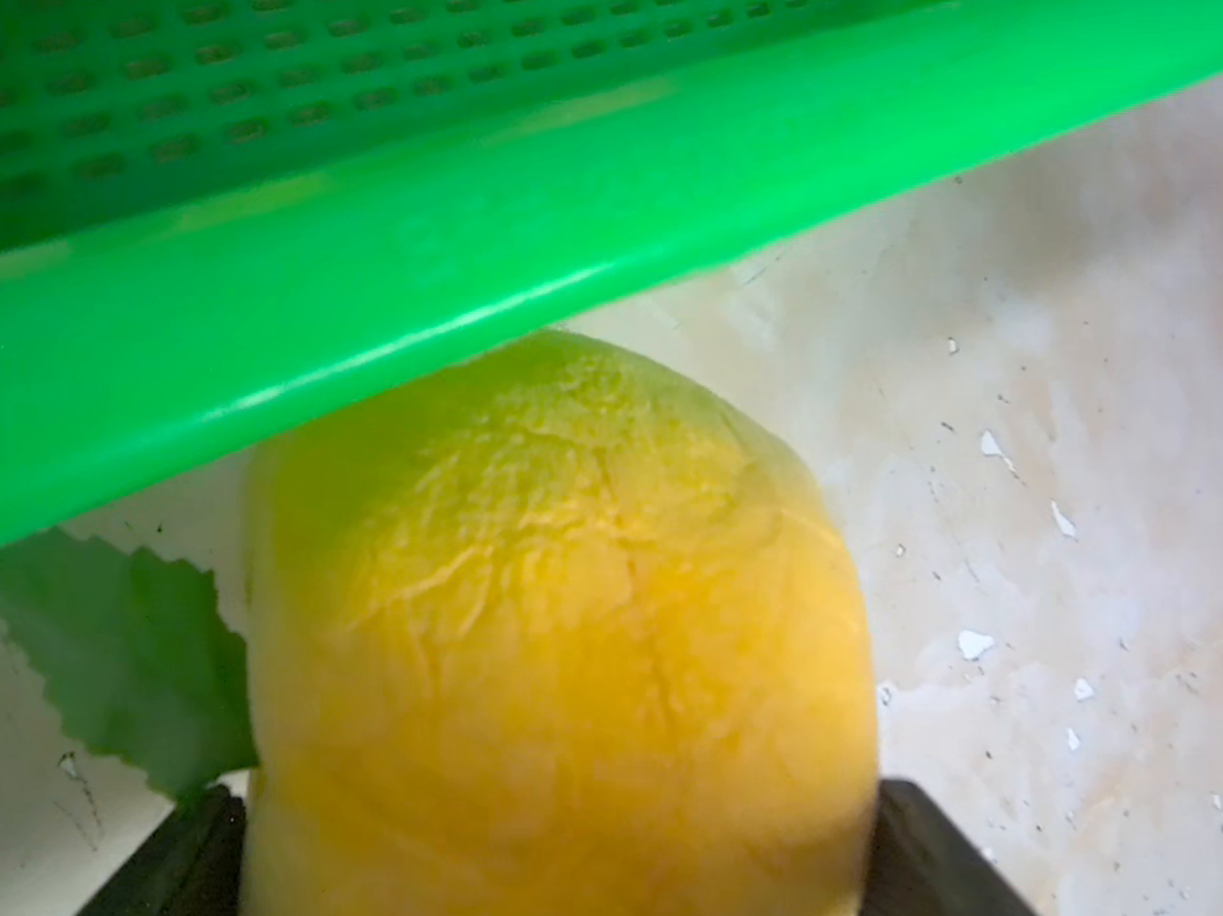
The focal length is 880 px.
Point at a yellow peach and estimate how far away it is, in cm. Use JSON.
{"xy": [553, 619], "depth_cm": 7.0}
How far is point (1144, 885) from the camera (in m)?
0.21
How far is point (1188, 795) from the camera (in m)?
0.22
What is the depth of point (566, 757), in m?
0.07
